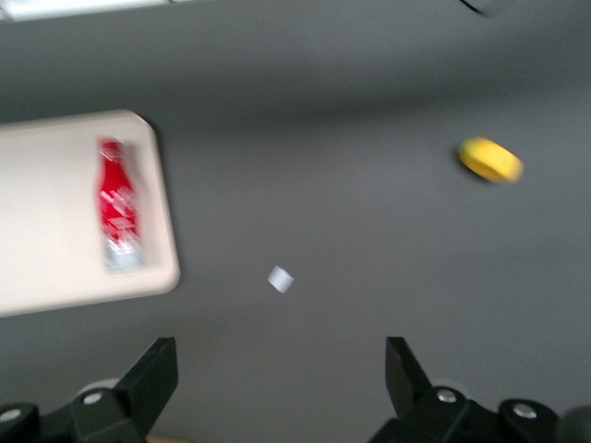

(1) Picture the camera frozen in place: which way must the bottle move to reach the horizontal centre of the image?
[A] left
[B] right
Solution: B
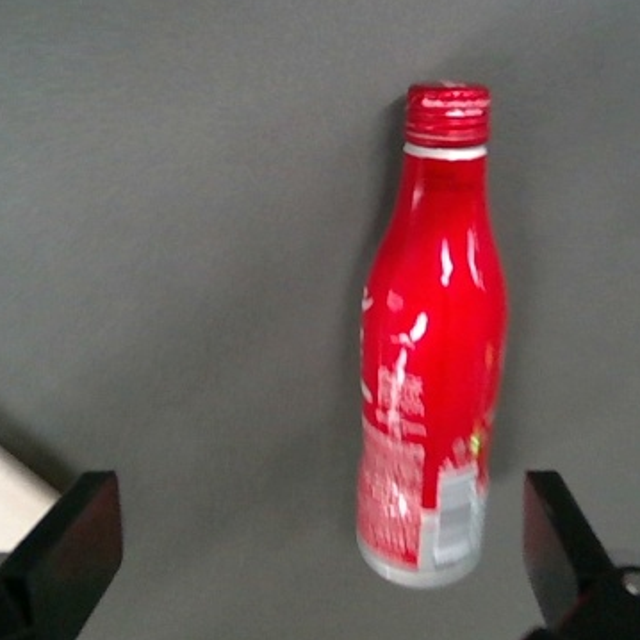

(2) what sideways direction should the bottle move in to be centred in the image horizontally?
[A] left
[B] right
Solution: A
